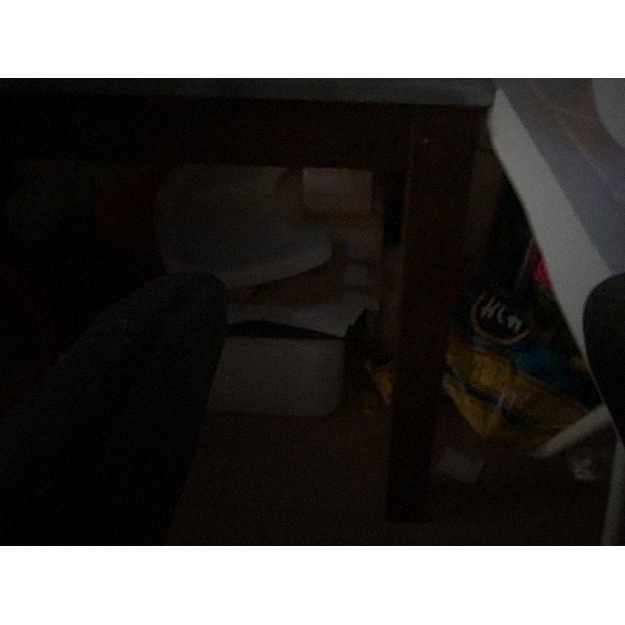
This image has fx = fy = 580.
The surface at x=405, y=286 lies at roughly 60.5 cm from the camera.
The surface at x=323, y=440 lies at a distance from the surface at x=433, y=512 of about 22.4 cm.
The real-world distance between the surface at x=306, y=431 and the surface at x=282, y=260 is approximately 31.2 cm.
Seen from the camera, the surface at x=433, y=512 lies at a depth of 92.3 cm.
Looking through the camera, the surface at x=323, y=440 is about 103.5 cm away.
